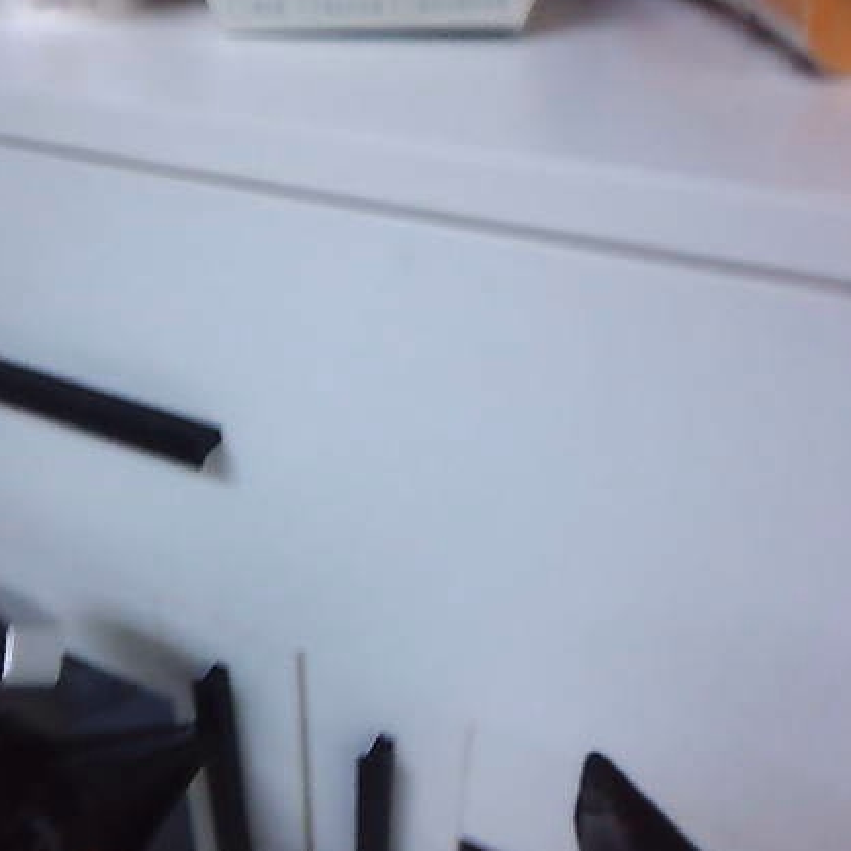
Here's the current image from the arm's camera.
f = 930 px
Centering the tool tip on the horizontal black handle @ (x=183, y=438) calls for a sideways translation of 33 mm left.
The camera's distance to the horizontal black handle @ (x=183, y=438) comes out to 312 mm.
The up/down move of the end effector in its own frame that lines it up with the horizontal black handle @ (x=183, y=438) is 91 mm down.
